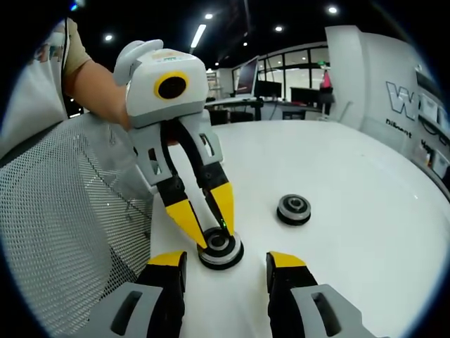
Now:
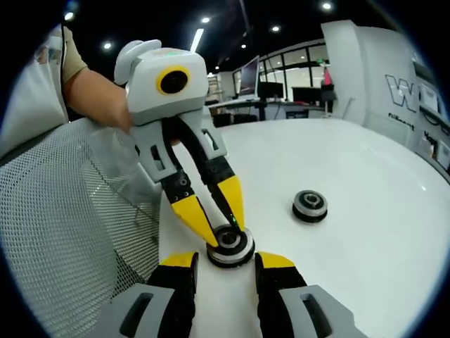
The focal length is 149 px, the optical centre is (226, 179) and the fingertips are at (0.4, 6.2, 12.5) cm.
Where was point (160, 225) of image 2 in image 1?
[152, 223]
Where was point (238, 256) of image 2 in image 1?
[225, 258]
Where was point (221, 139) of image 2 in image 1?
[218, 145]
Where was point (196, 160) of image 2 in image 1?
[192, 161]
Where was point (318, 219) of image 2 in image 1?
[301, 222]
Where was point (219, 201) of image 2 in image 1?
[211, 204]
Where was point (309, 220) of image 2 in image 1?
[292, 223]
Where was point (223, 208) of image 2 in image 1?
[215, 211]
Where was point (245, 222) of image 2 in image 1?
[235, 228]
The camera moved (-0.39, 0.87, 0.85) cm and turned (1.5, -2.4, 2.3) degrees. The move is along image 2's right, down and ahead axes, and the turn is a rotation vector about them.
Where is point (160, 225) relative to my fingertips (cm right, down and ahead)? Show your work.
Match in image 1: (152, 223)
Lens distortion: too large to triangulate
Depth by eye ~ 16.5 cm
Right of the camera ~ -8.2 cm
Down from the camera ~ 5.8 cm
Offset = (right, down, depth) - fingertips = (-8.2, 5.8, 16.5) - (0.4, 6.2, 12.5) = (-8.6, -0.4, 4.0) cm
Between the fingers? no
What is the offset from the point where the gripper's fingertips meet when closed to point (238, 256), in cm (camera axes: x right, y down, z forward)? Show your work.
Match in image 1: (225, 258)
Lens distortion: small
Without the rotation = (225, 258) rotated by (-1.5, 2.4, -2.3) degrees = (235, 263)
Parallax in y = 263 - 256 = 7 px, too small to triangulate
Depth by eye ~ 10.6 cm
Right of the camera ~ 0.9 cm
Down from the camera ~ 6.1 cm
Offset = (right, down, depth) - fingertips = (0.9, 6.1, 10.6) - (0.4, 6.2, 12.5) = (0.5, -0.1, -1.9) cm
Between the fingers? yes
